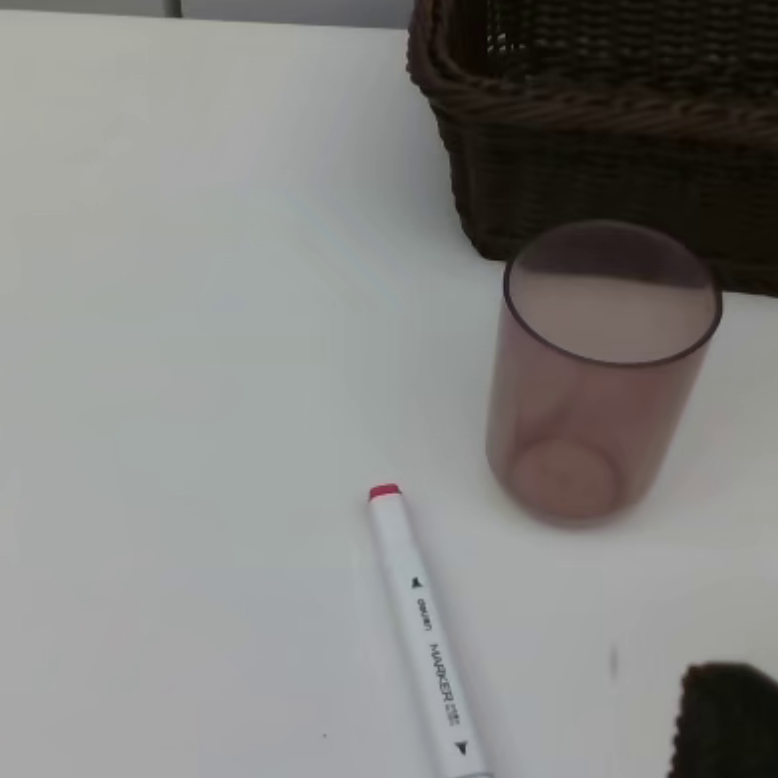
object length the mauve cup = 9.8 cm
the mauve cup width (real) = 5.8 cm
